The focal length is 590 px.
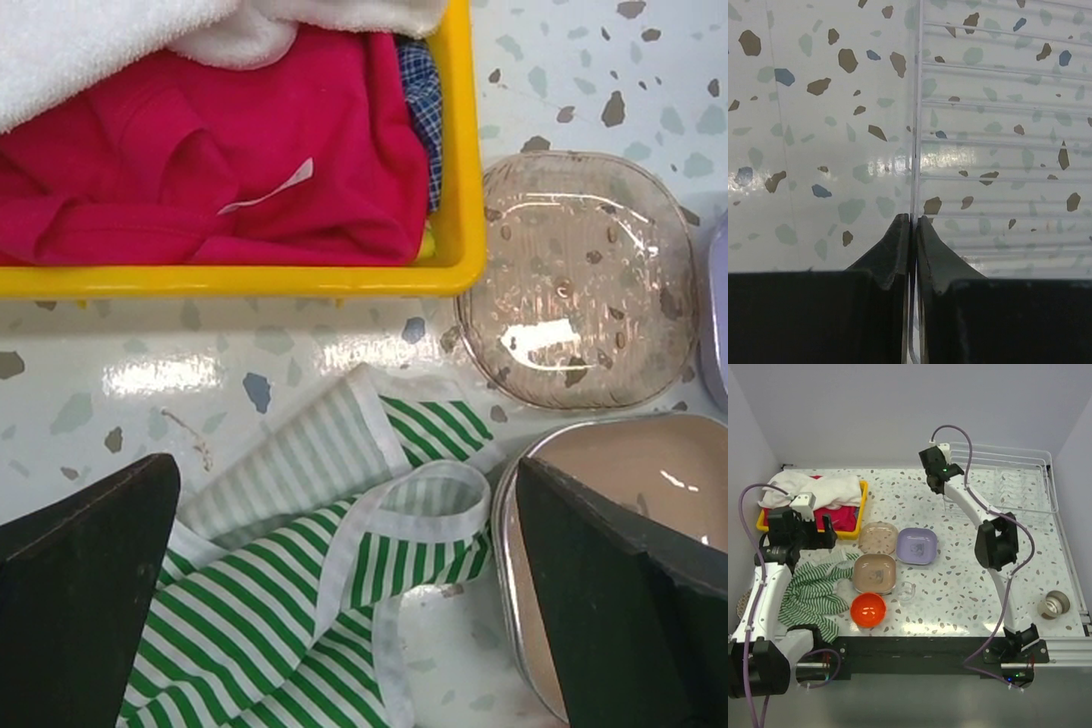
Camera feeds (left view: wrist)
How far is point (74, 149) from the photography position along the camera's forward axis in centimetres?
23.7

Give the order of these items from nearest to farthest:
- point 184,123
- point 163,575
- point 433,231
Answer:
point 184,123
point 163,575
point 433,231

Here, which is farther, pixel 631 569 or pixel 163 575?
pixel 163 575

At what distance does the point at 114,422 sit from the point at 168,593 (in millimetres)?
91

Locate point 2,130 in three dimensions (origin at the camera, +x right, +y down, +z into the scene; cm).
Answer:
(-12.7, -8.2, 21.0)

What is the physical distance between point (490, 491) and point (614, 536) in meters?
0.20

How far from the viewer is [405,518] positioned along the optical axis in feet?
0.95

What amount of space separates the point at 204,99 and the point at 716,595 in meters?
0.26

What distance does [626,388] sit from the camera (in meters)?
0.34

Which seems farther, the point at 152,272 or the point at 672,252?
the point at 672,252

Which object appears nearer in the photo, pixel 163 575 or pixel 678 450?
pixel 163 575

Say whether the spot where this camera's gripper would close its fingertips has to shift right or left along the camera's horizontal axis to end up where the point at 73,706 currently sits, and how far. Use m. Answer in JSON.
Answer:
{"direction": "left", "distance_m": 0.043}

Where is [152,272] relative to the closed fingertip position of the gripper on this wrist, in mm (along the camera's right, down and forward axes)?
(-82, -63, 95)

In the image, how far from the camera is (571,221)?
34.2cm

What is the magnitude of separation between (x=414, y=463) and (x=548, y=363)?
97mm

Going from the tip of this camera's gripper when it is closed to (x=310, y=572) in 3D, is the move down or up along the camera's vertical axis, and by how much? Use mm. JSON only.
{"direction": "down", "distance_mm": 66}

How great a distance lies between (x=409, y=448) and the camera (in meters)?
0.30

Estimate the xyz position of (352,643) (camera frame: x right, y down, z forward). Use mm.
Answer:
(-5, 133, 280)

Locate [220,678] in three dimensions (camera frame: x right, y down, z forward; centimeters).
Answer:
(-5.7, 12.6, 23.5)

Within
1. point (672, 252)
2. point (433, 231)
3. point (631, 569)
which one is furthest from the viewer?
point (672, 252)

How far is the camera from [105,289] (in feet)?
0.79

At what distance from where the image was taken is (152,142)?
0.776 feet

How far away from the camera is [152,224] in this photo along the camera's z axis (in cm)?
24.6

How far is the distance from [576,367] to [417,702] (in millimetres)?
198

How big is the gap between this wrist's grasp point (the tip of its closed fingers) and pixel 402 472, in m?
0.15

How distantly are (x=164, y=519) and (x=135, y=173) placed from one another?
0.533 ft

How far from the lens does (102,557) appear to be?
106mm
